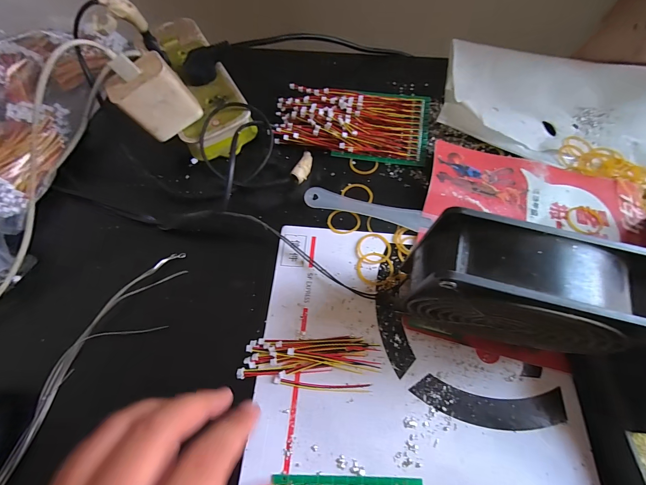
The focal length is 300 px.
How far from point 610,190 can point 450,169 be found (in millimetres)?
157

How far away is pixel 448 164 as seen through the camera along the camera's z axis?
29.7cm

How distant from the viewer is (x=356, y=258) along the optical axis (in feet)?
0.889

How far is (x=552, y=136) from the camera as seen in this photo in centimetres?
32.1

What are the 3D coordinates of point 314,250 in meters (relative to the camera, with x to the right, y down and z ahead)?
(-0.007, 0.008, 0.275)

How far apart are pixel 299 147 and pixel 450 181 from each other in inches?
6.19

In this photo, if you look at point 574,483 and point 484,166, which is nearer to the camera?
point 574,483

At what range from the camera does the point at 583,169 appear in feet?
0.996

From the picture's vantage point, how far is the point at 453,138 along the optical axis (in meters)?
0.334

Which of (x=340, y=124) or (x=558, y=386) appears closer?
(x=558, y=386)

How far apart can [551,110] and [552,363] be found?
0.918 ft

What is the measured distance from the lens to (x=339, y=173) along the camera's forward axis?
1.042 ft

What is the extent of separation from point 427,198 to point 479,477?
0.713 ft

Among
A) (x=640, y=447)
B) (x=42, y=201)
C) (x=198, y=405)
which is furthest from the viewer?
(x=42, y=201)

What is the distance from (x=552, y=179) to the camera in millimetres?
294

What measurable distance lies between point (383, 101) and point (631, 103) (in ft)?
0.912

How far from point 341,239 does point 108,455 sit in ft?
0.679

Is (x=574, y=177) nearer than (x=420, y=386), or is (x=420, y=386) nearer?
(x=420, y=386)

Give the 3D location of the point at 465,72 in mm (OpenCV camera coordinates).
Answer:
(166, -197, 351)

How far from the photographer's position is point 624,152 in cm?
31.4

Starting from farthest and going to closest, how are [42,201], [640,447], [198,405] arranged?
[42,201] > [640,447] > [198,405]

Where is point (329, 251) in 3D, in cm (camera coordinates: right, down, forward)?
(0.6, 0.8, 27.4)

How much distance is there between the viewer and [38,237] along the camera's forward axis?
0.281 metres
